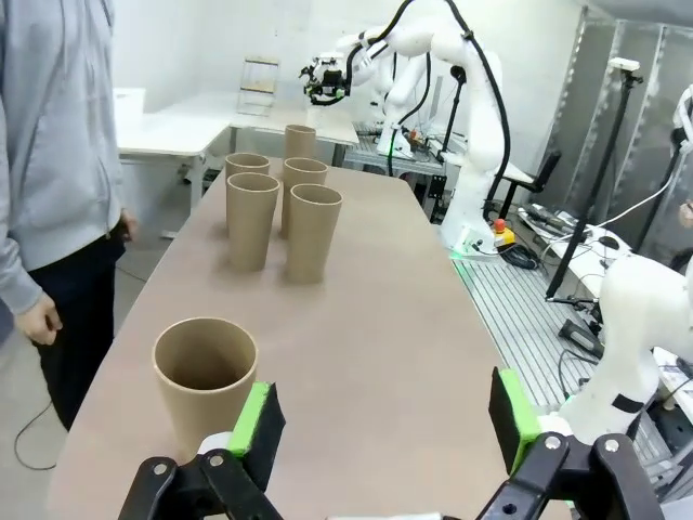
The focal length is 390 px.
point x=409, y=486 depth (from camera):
39.0cm.
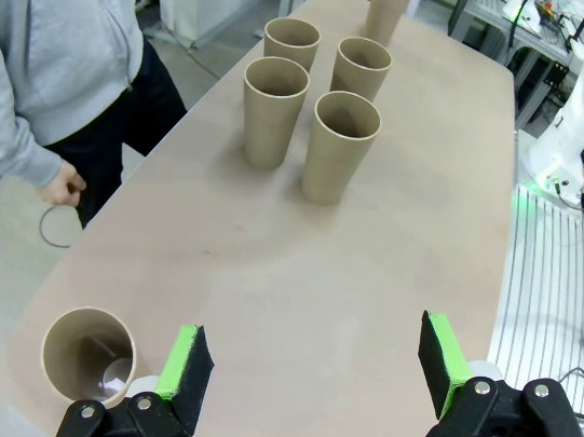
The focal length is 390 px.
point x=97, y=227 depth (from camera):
51.0cm.
